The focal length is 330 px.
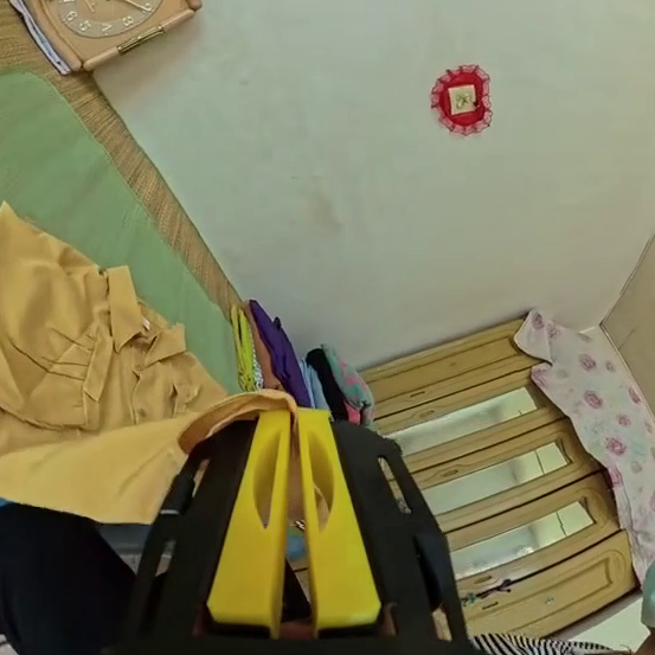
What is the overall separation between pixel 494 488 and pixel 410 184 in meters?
1.622

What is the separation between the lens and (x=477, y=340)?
2188 millimetres

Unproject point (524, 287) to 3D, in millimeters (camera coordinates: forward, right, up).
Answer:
(1967, 1234, 315)

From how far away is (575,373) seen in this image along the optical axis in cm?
188.4

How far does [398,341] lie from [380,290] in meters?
0.503

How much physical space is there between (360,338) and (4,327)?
5.889 feet

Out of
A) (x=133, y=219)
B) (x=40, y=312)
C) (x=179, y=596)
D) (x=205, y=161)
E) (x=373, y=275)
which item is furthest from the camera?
(x=373, y=275)

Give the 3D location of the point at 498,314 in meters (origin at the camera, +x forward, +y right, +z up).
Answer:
(2.144, 1.143, 0.138)

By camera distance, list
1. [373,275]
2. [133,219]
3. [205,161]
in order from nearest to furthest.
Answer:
1. [133,219]
2. [205,161]
3. [373,275]

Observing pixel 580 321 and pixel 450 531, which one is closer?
pixel 450 531

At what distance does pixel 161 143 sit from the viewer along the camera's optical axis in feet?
3.104

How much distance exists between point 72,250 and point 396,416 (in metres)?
1.839

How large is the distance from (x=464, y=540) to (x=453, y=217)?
1634 millimetres

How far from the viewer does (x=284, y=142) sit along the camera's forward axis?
1077mm

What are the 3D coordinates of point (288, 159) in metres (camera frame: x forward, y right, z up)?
(1.124, -0.121, 0.596)

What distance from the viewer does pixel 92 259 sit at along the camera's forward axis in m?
0.532

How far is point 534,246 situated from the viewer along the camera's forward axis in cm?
169.1

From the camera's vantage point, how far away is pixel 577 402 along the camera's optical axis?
68.93 inches

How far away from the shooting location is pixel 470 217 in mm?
1492

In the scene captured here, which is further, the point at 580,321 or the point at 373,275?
the point at 580,321

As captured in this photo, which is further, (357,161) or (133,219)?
(357,161)

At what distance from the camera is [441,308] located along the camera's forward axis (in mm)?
1972

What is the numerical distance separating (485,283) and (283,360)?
4.368ft
